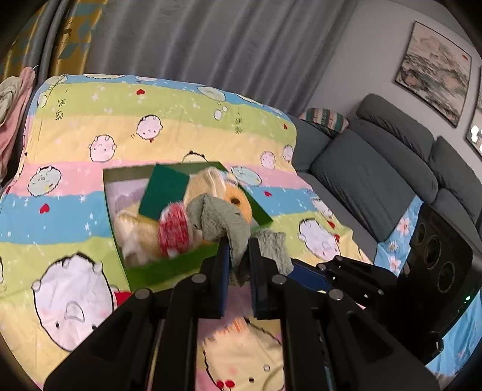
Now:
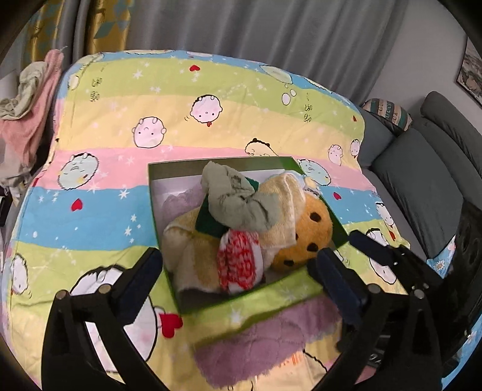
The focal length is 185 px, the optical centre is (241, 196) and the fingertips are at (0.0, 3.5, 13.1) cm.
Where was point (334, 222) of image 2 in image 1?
[255, 206]
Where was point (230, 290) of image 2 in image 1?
[169, 256]
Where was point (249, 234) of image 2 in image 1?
[184, 209]
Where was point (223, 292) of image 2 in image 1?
[164, 258]
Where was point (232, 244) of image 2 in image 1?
[171, 216]
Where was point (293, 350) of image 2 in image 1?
[233, 317]
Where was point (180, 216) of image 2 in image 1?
[128, 207]
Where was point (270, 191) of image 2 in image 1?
[198, 182]
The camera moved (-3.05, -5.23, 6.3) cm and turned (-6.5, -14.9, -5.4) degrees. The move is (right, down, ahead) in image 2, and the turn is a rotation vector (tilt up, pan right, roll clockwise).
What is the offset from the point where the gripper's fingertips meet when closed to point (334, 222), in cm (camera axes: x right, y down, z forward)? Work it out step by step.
Same point in image 1: (255, 206)
Lens distortion: large, but it has little effect on this depth
Corrected for the turn = (255, 206) rotated by (6.5, 14.9, 5.4) degrees = (305, 189)
Disparity in y = 189 - 222 = -33 px
Pixels from centre = 189 - 196 = -7 px
Depth = (focal length * move down - pixels from centre * move ahead) / disparity = (185 * (-5.23) - (-7) * 6.3) / (-33) = (-967.55 - (-44.1)) / (-33) = -923.45 / (-33) = 28.0 cm
Right of the camera ~ 15.6 cm
Down from the camera ~ 4.2 cm
From the fingertips = (right, down, depth) - fingertips = (15.6, 4.2, 28.0) - (0.0, 3.5, 13.1) = (15.6, 0.7, 14.9) cm
Between the fingers? no
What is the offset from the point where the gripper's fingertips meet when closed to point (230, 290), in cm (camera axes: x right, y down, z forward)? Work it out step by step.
Same point in image 1: (169, 256)
Lens distortion: small
Corrected for the turn = (169, 256) rotated by (6.5, 14.9, 5.4) degrees = (218, 226)
Disparity in y = 226 - 290 = -64 px
Pixels from centre = 226 - 196 = 30 px
Depth = (focal length * move down - pixels from centre * move ahead) / disparity = (185 * (-5.23) - 30 * 6.3) / (-64) = (-967.55 - 189) / (-64) = -1156.55 / (-64) = 18.1 cm
Right of the camera ~ -1.2 cm
Down from the camera ~ 10.1 cm
From the fingertips = (right, down, depth) - fingertips = (-1.2, 10.1, 18.1) - (0.0, 3.5, 13.1) = (-1.2, 6.6, 5.0) cm
Between the fingers? no
